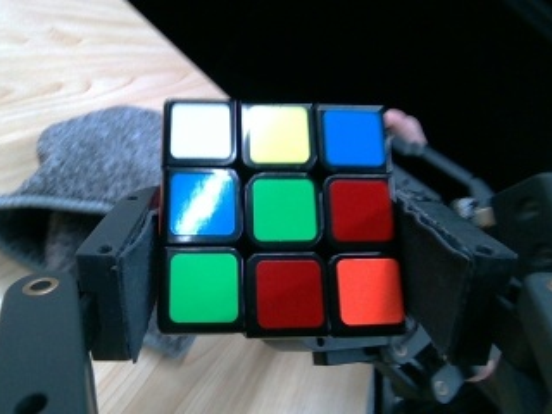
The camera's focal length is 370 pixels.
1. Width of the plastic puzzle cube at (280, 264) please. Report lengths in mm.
About 57mm across.
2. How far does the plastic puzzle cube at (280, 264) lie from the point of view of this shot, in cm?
About 9.1cm from the camera.
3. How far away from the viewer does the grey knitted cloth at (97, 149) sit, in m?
It's roughly 0.200m from the lens.
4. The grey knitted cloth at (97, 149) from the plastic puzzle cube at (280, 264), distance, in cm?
It comes to 14.5cm.
